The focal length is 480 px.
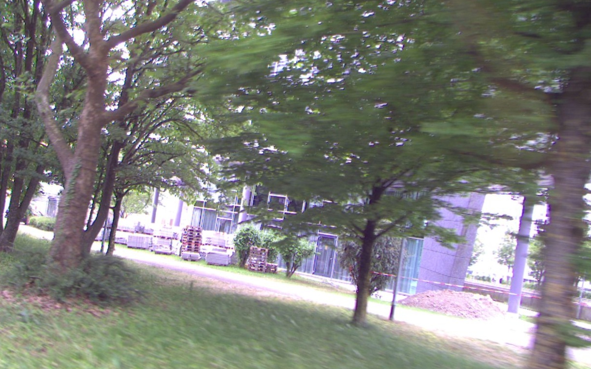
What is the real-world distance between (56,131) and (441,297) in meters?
13.8

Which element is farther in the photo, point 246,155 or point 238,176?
point 238,176

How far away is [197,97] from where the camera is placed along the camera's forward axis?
4.45m

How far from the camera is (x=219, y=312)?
27.6 feet

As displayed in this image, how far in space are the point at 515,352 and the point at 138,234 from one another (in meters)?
25.7

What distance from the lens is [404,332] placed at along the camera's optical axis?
10458 mm

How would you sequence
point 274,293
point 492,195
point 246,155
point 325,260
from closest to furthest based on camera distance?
point 492,195, point 246,155, point 274,293, point 325,260

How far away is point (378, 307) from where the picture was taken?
15466mm

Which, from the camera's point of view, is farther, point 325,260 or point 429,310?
point 325,260

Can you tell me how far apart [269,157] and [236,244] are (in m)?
12.3

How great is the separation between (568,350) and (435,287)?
17.1 m

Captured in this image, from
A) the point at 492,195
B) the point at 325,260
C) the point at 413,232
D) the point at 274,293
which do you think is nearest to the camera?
the point at 492,195

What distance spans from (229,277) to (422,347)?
10546mm

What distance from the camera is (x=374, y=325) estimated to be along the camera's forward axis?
1001cm

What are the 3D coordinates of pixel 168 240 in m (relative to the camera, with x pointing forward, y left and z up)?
(28.10, 7.67, -3.20)

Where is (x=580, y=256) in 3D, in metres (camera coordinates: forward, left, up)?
(3.67, -2.03, -0.51)

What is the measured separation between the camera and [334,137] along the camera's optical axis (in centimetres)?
500

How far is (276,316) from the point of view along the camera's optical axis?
30.2ft

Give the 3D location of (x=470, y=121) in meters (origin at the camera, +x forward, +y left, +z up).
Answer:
(4.06, -1.37, 0.47)

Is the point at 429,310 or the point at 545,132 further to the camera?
the point at 429,310

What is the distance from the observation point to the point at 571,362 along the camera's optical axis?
143 inches

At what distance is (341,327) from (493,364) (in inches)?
101

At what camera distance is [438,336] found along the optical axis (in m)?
10.8
